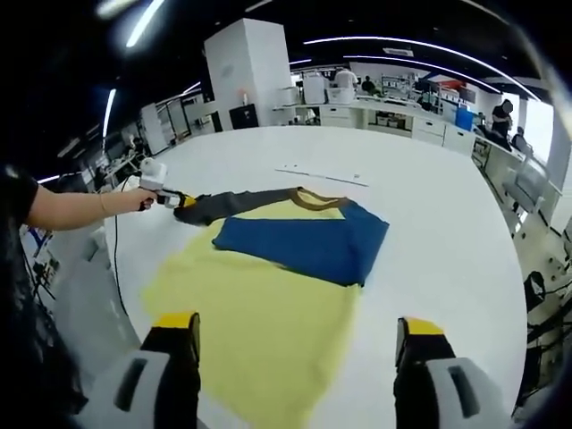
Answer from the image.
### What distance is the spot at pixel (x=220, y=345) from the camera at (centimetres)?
Approximately 20.7 centimetres.

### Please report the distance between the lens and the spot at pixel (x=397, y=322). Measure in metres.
It's roughly 0.202 metres from the lens.

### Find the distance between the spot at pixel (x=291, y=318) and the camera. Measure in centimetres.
Close to 23.1 centimetres.

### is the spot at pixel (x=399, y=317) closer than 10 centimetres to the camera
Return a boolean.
False

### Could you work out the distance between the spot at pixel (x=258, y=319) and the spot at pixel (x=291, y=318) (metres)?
Best guess: 0.046 metres.

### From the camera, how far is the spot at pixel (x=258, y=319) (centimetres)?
I'd say 23.4 centimetres.

